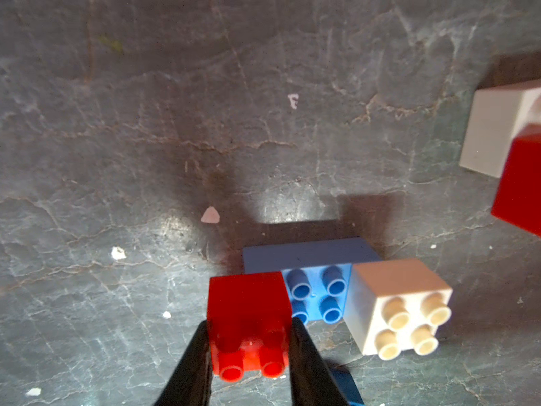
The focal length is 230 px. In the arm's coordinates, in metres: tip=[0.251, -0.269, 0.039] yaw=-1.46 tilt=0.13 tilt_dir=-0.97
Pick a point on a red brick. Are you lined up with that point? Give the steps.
Red brick: pixel (249, 301)
Where the gripper would land: (250, 331)
Offset right in the image ≈ 0.000 m
Offset up in the image ≈ 0.017 m
Image right, in the arm's axes = (cos(yaw), sin(yaw)) = (cos(-1.46), sin(-1.46)) = (0.111, -0.994)
Image up, in the arm's axes = (-sin(yaw), cos(yaw)) = (0.994, 0.111)
Move = offset right × image right + offset up × image up = 0.000 × (0.111, -0.994) + 0.017 × (0.994, 0.111) = (0.017, 0.002) m
Target = tip + move = (0.251, -0.269) + (0.017, 0.002) = (0.268, -0.267) m
Distance to move = √(0.017² + 0.002²) = 0.017 m
Lined up (within 0.02 m)? 0.017 < 0.02, so yes
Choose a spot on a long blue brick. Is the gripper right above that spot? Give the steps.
Long blue brick: pixel (313, 291)
Where the gripper would land: (250, 331)
Offset right in the image ≈ 0.031 m
Offset up in the image ≈ 0.007 m
Image right, in the arm's axes = (cos(yaw), sin(yaw)) = (cos(-1.46), sin(-1.46)) = (0.111, -0.994)
Image up, in the arm's axes = (-sin(yaw), cos(yaw)) = (0.994, 0.111)
Move = offset right × image right + offset up × image up = 0.031 × (0.111, -0.994) + 0.007 × (0.994, 0.111) = (0.010, -0.030) m
Target = tip + move = (0.251, -0.269) + (0.010, -0.030) = (0.261, -0.299) m
Distance to move = √(0.010² + (-0.030)²) = 0.032 m
Lined up (within 0.02 m)? 0.032 ≥ 0.02, so no
